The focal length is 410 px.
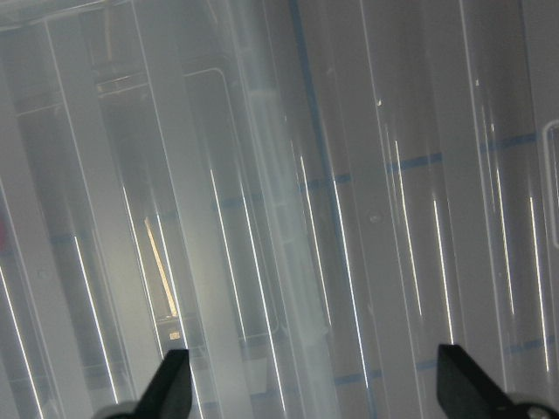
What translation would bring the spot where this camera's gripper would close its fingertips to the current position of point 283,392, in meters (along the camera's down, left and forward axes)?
(0.166, 0.009, 0.336)

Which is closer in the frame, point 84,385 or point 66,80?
point 66,80

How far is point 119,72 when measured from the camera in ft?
1.440

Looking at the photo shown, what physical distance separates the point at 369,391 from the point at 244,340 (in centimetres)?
16.5

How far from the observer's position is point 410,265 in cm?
47.3

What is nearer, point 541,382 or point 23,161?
point 23,161

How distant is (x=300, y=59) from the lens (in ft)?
1.448

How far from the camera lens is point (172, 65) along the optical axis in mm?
438

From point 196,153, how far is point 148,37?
0.131 m

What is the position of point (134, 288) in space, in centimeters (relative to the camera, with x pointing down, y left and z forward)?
(9.2, 17.0, 47.3)

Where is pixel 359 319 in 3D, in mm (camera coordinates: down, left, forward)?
(131, -93, 483)

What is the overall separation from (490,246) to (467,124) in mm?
143

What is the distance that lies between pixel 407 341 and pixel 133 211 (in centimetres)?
35.6

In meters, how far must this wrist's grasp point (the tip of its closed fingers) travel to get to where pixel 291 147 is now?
0.321

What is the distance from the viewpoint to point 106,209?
1.503ft

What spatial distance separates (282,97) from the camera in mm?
447

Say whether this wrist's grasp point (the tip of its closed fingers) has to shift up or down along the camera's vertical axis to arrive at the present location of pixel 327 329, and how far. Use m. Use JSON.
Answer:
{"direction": "down", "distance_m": 0.086}

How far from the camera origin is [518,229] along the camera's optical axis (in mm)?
464

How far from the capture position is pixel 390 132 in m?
0.451

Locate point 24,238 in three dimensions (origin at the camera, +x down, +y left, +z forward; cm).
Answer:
(3.4, 29.4, 46.4)

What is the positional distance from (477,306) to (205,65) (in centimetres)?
41.5

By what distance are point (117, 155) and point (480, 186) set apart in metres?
0.408

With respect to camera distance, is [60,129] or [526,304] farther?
[526,304]

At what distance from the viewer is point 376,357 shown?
0.490 meters

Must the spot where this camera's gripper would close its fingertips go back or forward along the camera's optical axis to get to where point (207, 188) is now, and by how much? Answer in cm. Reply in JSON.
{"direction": "forward", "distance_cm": 29.7}
